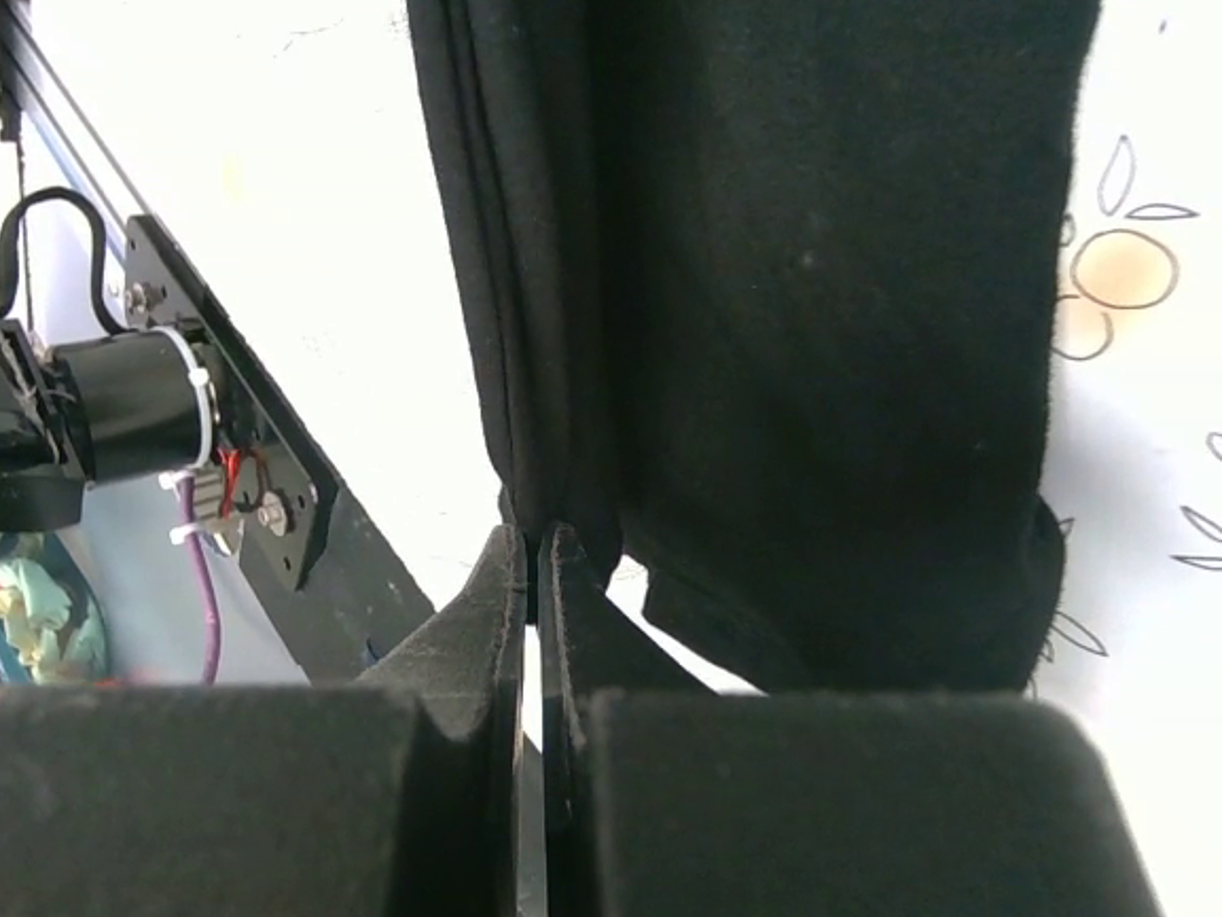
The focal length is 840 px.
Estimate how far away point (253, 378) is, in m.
0.343
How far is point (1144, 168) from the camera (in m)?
0.112
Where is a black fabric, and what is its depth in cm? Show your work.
Position in the image: (752, 157)
Edge pixels: (464, 303), (1053, 303)
Span in pixels = 1053 - 464 = 589 px
Physical span ≈ 9.6 cm
Depth = focal length · physical span / span in pixels = 840 · 9.6 / 589 = 13.7 cm
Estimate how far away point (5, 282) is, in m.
0.347
